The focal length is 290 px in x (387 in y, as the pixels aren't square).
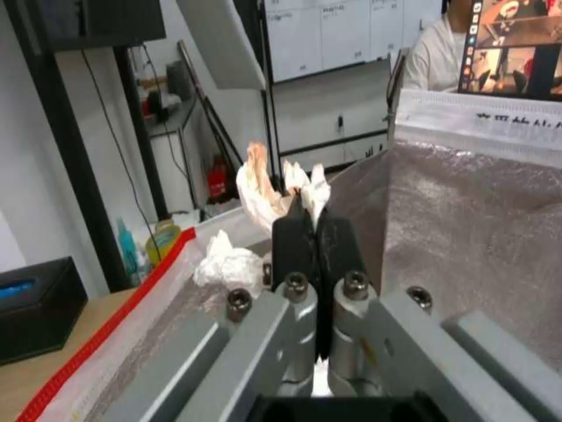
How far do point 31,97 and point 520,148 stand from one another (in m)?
0.939

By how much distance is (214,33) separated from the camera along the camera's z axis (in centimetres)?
153.5

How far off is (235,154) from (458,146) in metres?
2.737

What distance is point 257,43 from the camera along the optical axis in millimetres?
1598

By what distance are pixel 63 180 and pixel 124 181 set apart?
431 mm

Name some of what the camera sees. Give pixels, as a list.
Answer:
- takeout bag [468,234]
- crumpled white tissue [263,187]

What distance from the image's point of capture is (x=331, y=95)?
2.887 metres

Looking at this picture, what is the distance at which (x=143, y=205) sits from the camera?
1341 millimetres

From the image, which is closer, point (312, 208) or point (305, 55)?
point (312, 208)

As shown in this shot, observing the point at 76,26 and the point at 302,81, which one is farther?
the point at 302,81

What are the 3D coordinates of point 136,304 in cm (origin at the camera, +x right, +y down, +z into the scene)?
(-9.5, 4.6, 18.6)

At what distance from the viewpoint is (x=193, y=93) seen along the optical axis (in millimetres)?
2542

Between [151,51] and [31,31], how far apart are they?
2.054 metres

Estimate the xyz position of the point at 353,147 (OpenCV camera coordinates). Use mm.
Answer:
(764, -502, 3025)

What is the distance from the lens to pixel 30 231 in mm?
655

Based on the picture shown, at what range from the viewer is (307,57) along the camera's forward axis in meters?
2.572

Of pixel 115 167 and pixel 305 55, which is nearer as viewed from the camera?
pixel 115 167

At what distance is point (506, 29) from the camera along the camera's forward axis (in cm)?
96.0
